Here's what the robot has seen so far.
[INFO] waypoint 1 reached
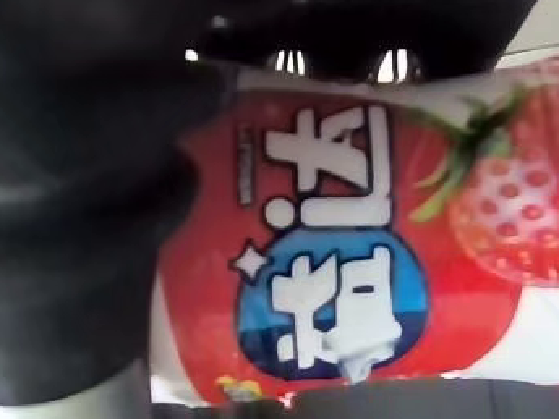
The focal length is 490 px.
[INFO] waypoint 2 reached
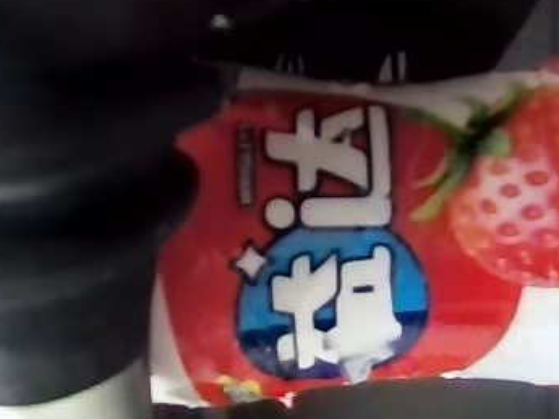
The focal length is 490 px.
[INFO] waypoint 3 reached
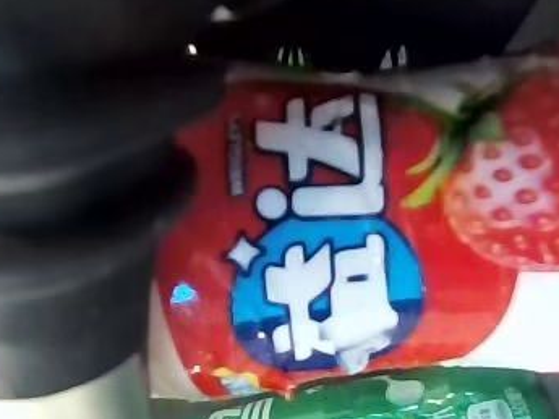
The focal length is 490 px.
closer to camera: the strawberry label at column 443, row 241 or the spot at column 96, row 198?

the spot at column 96, row 198

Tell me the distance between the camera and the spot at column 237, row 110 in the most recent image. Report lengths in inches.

3.2 inches

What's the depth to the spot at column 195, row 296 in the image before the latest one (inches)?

3.1 inches

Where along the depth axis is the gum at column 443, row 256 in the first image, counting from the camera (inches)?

3.2 inches

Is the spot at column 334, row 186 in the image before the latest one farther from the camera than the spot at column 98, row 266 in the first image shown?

yes

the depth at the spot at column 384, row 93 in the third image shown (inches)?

3.3 inches

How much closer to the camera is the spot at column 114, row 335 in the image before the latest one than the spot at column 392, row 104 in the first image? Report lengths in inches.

0.9 inches

